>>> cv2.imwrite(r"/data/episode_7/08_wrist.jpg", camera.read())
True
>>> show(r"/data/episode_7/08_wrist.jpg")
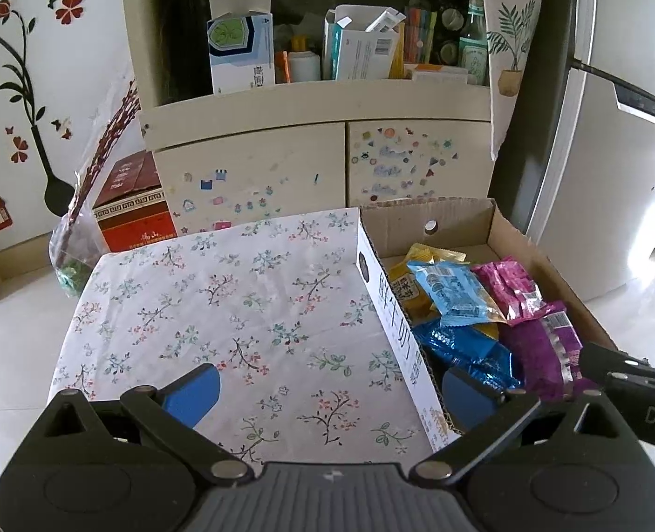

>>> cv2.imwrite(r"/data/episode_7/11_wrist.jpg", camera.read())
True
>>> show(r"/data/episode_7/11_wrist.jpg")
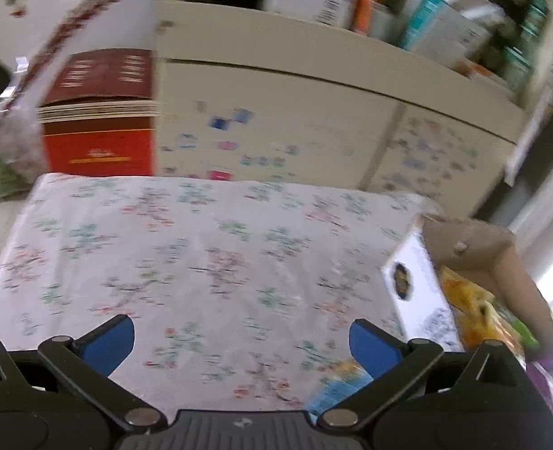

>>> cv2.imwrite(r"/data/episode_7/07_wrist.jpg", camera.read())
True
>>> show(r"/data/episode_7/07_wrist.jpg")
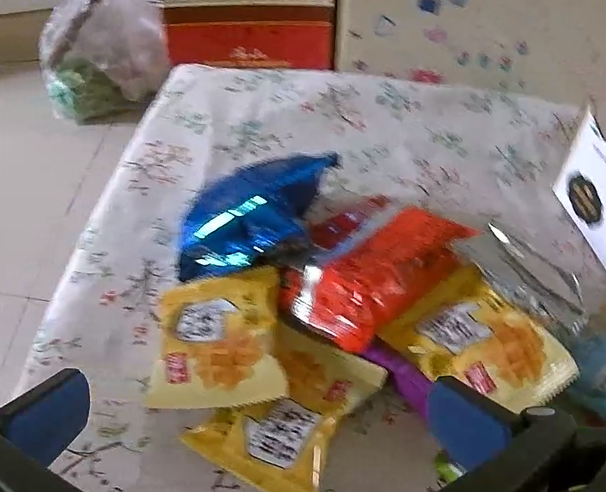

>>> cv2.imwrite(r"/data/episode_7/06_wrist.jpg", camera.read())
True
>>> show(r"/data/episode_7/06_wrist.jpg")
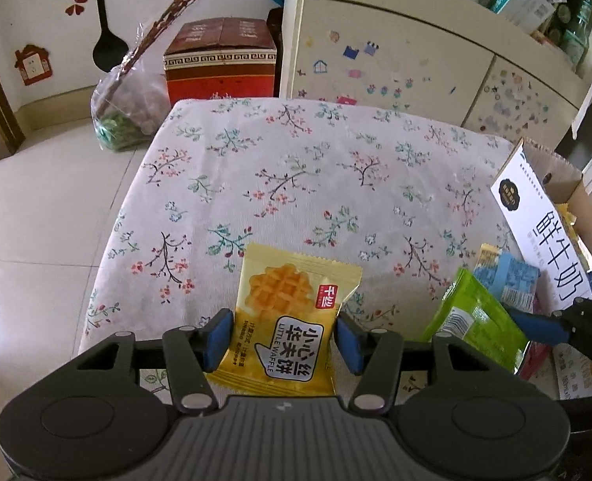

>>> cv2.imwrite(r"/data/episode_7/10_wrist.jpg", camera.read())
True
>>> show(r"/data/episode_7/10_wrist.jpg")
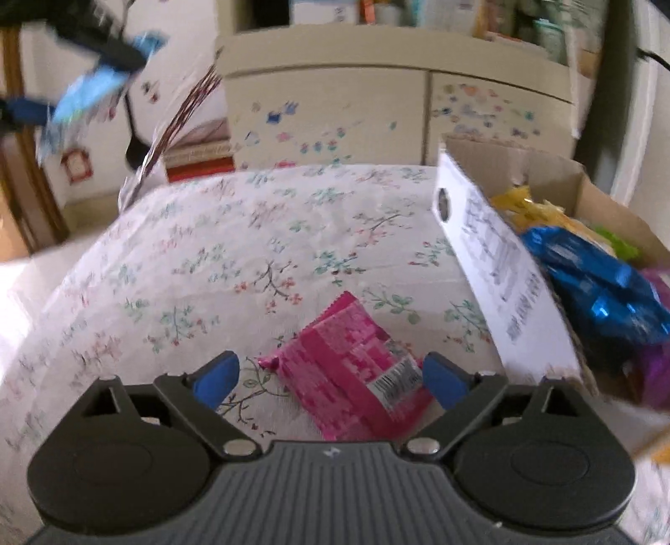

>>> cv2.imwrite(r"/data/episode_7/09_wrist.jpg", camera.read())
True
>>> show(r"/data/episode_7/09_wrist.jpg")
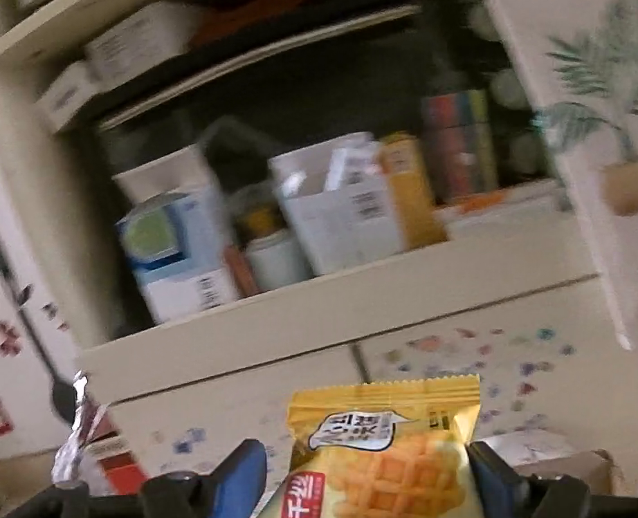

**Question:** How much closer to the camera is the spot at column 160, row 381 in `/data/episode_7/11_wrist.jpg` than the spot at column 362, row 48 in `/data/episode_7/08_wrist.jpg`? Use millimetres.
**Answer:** 155 millimetres

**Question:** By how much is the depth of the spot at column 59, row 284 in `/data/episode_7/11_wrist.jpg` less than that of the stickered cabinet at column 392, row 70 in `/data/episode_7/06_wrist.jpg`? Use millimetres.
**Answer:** 63 millimetres

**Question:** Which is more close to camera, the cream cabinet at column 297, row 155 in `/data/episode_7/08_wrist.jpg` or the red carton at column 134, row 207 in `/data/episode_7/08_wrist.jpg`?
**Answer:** the cream cabinet

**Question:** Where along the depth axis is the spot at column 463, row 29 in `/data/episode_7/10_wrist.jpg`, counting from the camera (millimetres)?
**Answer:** about 279 millimetres

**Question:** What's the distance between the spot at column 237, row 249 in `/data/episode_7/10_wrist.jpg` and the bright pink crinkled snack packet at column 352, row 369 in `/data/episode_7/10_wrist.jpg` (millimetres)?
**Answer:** about 177 millimetres

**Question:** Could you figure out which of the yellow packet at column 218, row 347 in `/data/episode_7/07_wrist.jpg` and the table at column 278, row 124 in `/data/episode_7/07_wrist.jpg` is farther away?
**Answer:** the table

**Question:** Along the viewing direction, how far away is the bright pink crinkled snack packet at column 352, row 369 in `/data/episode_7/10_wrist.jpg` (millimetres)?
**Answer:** about 129 millimetres

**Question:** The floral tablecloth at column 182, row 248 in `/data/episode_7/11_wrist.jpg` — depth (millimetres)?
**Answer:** about 313 millimetres

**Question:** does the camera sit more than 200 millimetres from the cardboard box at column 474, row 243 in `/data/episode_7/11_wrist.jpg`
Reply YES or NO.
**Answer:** YES

